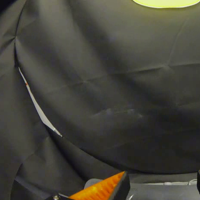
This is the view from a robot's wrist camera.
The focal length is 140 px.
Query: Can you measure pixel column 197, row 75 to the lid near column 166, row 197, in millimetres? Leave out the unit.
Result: 500
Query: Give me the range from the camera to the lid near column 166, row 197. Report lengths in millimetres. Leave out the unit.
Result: 218
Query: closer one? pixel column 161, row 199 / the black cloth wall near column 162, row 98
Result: pixel column 161, row 199
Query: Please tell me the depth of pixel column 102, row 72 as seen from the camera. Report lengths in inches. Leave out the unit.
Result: 21.5
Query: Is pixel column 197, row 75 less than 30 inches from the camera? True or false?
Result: true
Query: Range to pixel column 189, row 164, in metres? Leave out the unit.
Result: 0.687
